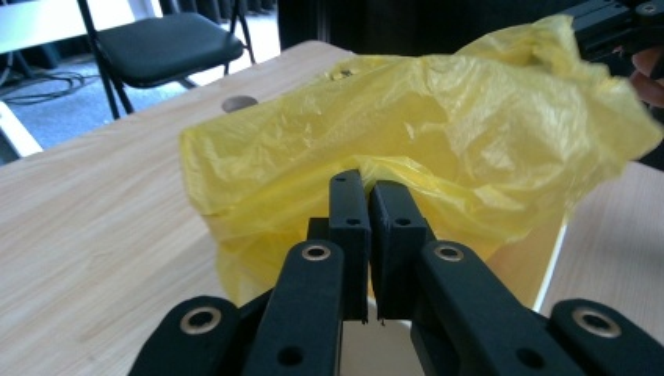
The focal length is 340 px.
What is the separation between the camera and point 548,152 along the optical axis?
0.403ft

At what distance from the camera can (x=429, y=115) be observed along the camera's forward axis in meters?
0.127

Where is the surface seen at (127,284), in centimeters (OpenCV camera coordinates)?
(-16.5, 7.7, 27.2)

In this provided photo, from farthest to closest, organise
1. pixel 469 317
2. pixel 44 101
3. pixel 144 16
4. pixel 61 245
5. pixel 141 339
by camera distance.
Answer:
pixel 144 16
pixel 44 101
pixel 61 245
pixel 141 339
pixel 469 317

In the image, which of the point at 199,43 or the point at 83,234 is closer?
the point at 83,234

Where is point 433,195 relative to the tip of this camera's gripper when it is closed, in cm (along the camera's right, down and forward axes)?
(2.4, -0.5, 0.1)

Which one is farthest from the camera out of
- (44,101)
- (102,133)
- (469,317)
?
(44,101)

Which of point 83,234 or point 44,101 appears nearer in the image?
point 83,234

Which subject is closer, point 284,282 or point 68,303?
point 284,282

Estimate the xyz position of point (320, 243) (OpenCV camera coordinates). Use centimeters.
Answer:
(-0.3, 1.2, 7.4)

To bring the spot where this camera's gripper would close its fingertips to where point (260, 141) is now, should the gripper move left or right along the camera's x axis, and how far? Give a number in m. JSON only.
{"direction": "left", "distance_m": 0.039}

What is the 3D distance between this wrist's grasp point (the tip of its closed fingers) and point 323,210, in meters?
0.016

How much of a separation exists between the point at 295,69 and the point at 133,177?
1.002ft

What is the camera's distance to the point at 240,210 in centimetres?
12.8

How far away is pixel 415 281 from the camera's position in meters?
0.079

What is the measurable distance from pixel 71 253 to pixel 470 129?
33.1cm

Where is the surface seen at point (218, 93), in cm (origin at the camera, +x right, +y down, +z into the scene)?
(-16.4, -13.8, 49.1)

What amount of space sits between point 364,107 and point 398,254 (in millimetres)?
69

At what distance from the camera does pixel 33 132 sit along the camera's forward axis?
4.497 feet

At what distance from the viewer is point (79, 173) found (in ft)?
1.180

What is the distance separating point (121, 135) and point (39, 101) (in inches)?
62.00

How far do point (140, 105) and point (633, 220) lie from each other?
1660 mm

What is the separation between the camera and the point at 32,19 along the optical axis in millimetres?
1332

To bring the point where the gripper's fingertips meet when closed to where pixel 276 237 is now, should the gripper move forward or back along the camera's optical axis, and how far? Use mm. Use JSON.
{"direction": "forward", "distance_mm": 20}

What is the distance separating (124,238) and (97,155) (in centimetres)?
13.8

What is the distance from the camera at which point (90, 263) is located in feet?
0.932

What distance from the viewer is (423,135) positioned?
0.126 m
